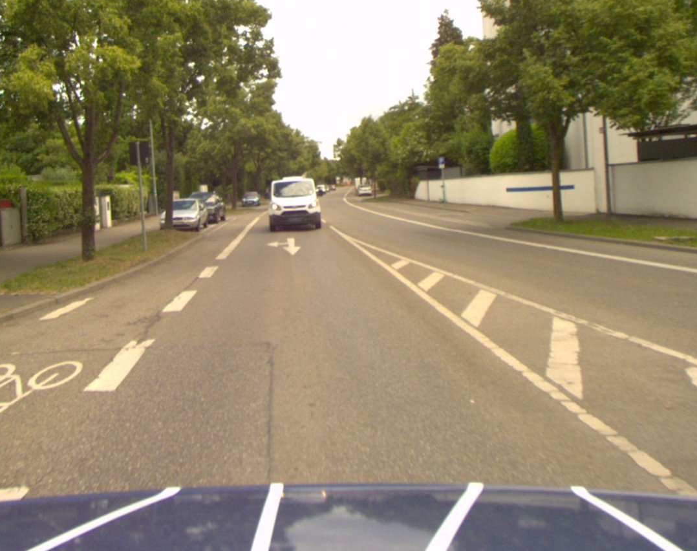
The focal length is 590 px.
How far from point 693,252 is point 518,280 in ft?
13.3

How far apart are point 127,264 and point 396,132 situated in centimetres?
5469

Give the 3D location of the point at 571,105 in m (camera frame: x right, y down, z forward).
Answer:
(5.42, -4.30, 14.98)

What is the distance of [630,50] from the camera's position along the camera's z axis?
1534cm

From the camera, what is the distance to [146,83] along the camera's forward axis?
1460cm

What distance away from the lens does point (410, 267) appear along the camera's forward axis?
11.9m

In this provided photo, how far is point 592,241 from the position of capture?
14.8 m

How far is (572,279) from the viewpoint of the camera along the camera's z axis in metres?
10.0

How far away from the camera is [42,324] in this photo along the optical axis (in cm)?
768

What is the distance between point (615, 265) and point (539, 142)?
21.3m

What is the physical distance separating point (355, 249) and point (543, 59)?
7.12m

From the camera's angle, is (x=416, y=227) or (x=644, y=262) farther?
(x=416, y=227)

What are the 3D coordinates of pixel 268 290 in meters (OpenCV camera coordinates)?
(-1.39, 0.22, 9.60)

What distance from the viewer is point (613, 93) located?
14.8 meters

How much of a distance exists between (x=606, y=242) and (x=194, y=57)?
34.2 ft

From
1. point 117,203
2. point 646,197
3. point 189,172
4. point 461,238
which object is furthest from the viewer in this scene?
point 189,172

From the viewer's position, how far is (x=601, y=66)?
1541 centimetres

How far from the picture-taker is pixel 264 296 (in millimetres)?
9225

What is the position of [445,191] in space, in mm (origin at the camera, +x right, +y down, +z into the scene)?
(6290, -5884, 40831)

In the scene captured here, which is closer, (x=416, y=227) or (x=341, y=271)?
(x=341, y=271)

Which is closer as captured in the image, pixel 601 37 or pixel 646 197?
pixel 601 37

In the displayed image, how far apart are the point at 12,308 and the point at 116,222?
62.1 ft

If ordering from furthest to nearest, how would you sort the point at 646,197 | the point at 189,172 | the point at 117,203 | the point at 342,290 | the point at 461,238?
the point at 189,172
the point at 117,203
the point at 646,197
the point at 461,238
the point at 342,290
